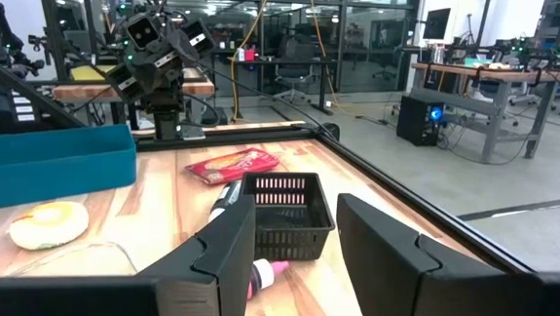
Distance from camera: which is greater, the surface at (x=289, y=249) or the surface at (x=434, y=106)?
The surface at (x=434, y=106)
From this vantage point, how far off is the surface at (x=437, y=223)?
~1.5 feet
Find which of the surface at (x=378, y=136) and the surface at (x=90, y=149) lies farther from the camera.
The surface at (x=378, y=136)
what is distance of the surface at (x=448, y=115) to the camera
~11.0 feet
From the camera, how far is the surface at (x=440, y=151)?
~10.8 feet
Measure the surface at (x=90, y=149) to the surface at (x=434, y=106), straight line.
~10.9 feet
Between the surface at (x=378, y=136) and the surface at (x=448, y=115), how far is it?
~2.5 feet
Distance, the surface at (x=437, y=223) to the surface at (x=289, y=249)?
~0.8 feet
